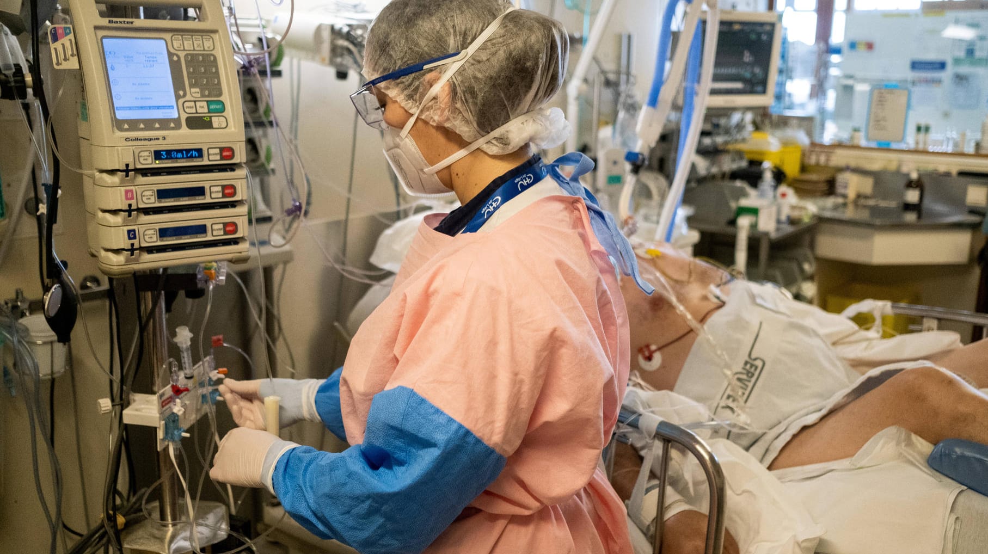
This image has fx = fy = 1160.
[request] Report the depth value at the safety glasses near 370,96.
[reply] about 140.6 centimeters
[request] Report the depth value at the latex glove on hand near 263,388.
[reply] about 154.5 centimeters
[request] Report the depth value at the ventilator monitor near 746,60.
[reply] about 315.9 centimeters
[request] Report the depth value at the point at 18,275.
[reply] about 157.2 centimeters
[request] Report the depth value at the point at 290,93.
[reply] about 204.7 centimeters
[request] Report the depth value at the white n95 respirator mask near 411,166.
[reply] about 139.7 centimeters
